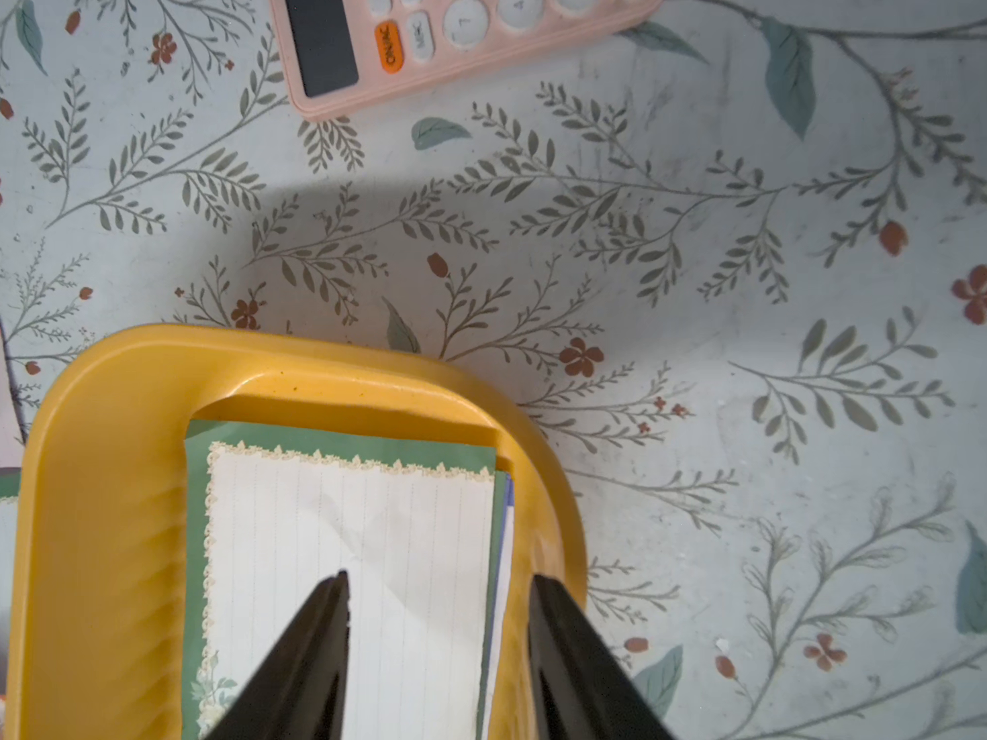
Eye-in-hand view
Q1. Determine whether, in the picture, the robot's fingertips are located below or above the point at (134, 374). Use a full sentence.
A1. In the picture, the robot's fingertips are below the point at (134, 374).

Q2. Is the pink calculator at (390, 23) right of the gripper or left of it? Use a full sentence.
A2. In this image, the pink calculator at (390, 23) sits on the gripper's left.

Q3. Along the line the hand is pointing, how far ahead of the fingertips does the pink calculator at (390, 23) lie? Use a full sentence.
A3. The along-axis distance from the fingertips to the pink calculator at (390, 23) works out to 13.0cm.

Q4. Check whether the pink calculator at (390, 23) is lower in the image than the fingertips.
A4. No.

